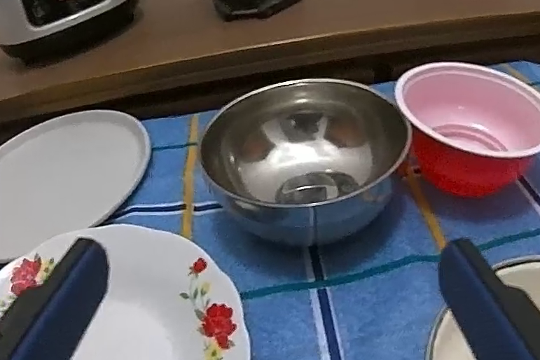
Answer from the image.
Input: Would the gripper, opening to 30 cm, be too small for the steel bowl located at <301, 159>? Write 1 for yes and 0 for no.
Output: 0
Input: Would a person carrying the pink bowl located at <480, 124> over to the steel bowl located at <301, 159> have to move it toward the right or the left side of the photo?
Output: Left.
